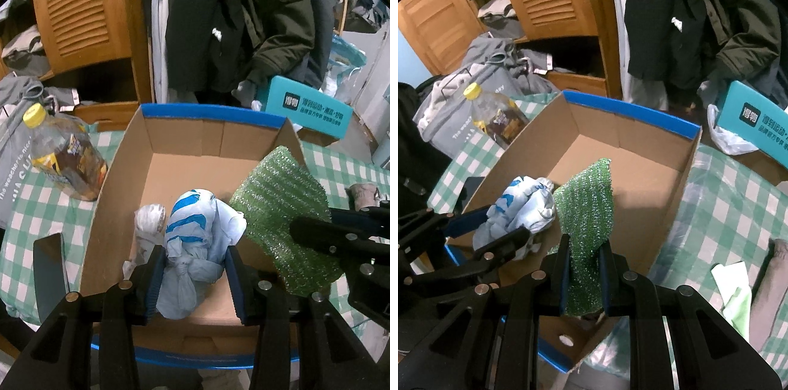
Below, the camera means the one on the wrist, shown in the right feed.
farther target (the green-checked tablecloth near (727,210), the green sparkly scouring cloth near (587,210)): the green-checked tablecloth
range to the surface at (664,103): 69 centimetres
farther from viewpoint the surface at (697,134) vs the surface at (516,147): the surface at (516,147)
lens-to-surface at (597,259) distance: 10 centimetres
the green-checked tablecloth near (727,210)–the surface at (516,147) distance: 35 centimetres
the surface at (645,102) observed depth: 67 centimetres
